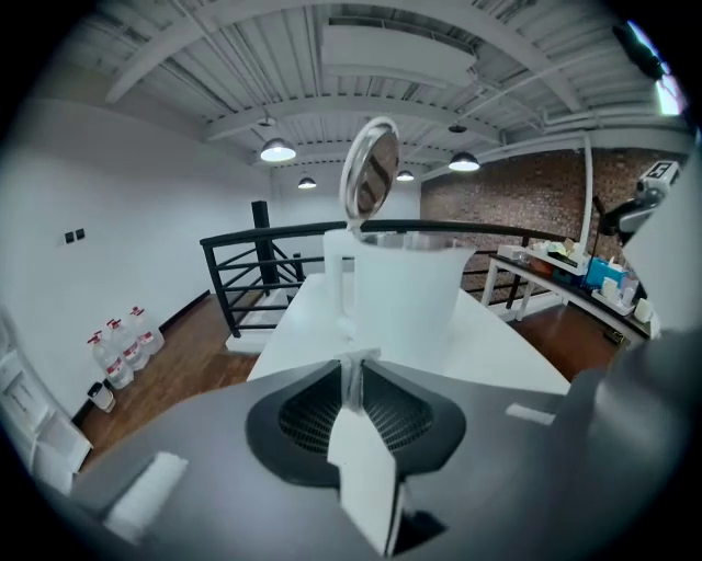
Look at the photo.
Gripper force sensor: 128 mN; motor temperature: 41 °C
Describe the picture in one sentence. A fisheye view from a gripper shows a white pitcher-like container on a white table, with a round metallic object above its rim, in a room with a dark railing, a brick wall and a cluttered side table.
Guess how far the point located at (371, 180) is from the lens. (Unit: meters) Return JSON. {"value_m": 0.17}
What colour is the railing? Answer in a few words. Black.
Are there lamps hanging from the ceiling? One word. Yes
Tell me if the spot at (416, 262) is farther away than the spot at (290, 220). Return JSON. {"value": false}
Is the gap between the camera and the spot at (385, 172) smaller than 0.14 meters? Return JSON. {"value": false}
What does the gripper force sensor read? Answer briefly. 128 mN
